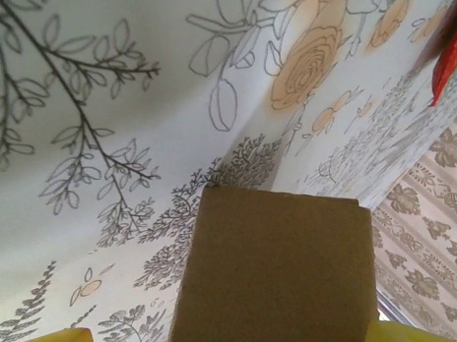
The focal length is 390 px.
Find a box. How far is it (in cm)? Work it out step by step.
Position in the image: (276, 309)
Edge pixels: (175, 313), (376, 313)
Apparent size = 376 - 175 = 201 px
Actual size: about 5.1 cm
Depth = focal length * actual size / apparent size = 390 * 5.1 / 201 = 9.9 cm
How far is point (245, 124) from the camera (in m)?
0.107
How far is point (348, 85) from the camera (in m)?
0.138
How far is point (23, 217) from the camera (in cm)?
7.3
